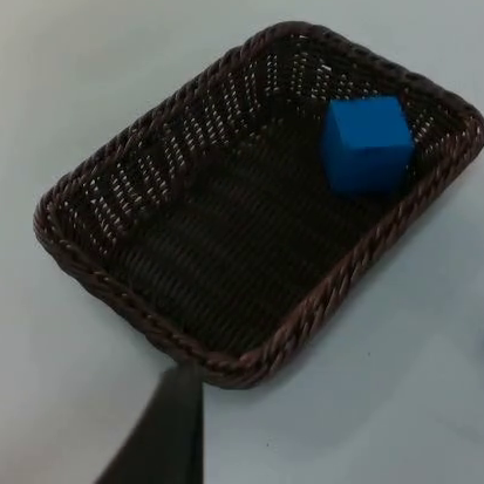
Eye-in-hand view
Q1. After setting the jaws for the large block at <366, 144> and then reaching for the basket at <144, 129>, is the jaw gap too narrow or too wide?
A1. too narrow

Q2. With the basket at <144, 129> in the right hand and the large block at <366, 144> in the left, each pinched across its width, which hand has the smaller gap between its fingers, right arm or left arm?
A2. left arm

